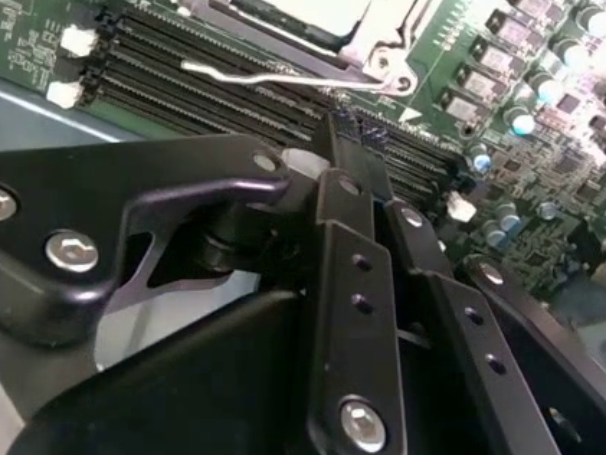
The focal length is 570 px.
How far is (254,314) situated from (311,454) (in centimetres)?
2.6

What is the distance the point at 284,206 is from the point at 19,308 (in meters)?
0.054

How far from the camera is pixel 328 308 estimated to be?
7.9 cm

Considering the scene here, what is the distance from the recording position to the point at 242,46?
7.65 inches

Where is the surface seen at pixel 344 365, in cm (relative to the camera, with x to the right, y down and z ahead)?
(0.5, 1.7, 7.1)

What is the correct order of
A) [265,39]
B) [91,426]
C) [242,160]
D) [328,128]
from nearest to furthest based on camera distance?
[91,426] < [242,160] < [328,128] < [265,39]

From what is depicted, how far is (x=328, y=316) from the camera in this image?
0.078 m

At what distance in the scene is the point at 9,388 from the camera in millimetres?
65

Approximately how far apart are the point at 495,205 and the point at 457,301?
149mm

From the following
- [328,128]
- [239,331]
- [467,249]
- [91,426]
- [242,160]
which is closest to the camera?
[91,426]

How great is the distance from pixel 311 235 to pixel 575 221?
17.7 cm

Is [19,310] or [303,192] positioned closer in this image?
[19,310]

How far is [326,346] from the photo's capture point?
0.072m

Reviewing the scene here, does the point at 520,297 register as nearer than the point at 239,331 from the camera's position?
No

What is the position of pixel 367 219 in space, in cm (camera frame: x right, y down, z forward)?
(1.2, -0.2, 11.0)

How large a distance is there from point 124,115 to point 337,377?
0.168 m

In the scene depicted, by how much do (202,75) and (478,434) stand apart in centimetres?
15.9

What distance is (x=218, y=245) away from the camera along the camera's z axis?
0.353 ft

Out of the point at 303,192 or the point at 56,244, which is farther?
the point at 303,192

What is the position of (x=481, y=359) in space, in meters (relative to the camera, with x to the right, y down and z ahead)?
(0.026, 0.019, 0.084)

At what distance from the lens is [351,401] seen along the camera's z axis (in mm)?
67

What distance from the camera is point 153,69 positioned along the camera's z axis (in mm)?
199

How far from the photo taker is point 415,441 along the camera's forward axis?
7.5 cm
